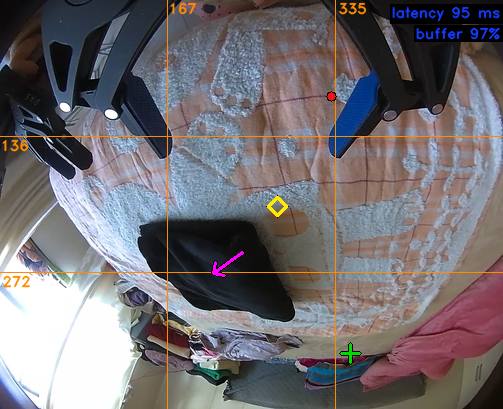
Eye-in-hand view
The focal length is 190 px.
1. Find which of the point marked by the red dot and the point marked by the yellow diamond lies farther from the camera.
the point marked by the yellow diamond
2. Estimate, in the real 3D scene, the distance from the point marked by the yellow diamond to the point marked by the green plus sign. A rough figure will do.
about 53 inches
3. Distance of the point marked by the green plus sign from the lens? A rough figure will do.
about 35 inches
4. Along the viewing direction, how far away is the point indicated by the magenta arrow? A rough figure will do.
about 9 inches
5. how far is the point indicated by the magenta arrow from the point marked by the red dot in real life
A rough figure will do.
about 9 inches
